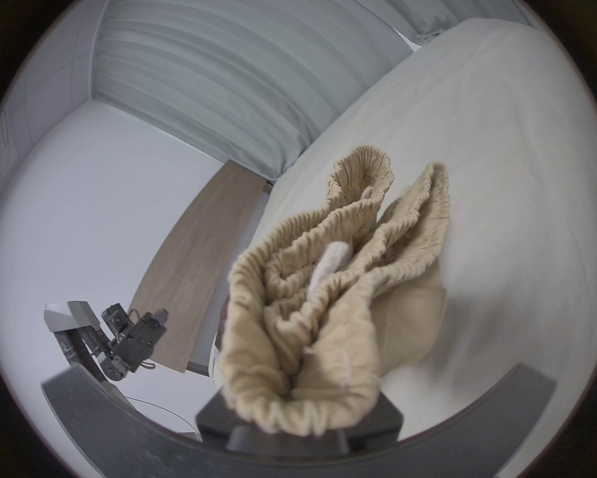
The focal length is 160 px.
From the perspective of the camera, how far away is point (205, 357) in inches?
26.62

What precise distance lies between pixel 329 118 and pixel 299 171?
0.467 metres

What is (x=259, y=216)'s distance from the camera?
122.7cm

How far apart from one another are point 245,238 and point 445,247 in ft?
3.573

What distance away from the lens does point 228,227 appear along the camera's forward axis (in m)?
1.041

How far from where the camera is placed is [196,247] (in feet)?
2.872

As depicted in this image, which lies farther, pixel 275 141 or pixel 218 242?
pixel 275 141

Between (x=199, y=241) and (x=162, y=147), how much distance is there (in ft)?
3.174

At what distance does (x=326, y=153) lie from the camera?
656 mm

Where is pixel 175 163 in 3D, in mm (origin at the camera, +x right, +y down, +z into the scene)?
(-977, -605, 1026)

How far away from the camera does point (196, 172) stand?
1110mm

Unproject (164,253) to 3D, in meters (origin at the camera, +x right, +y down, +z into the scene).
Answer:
(-0.758, 0.080, 0.759)

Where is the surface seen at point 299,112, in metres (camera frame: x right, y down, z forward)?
(0.016, -0.861, 0.925)

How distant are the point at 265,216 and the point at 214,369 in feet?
2.878

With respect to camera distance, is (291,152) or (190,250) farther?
(291,152)

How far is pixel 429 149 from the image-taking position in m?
0.202

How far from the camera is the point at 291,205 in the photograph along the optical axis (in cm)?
66.9

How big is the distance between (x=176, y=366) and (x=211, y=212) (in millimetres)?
950

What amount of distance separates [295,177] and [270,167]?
516 millimetres

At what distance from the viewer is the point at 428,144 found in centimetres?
20.7

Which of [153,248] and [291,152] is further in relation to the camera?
[291,152]
